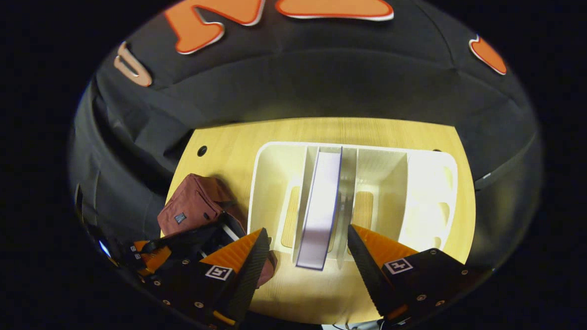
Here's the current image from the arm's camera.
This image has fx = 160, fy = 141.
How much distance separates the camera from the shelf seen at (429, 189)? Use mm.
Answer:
approx. 176 mm
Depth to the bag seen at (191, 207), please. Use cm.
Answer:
approx. 36.6 cm
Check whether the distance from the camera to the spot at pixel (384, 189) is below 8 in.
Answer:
no
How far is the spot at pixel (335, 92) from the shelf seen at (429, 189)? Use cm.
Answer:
approx. 27.3 cm
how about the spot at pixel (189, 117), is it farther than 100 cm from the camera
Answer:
no
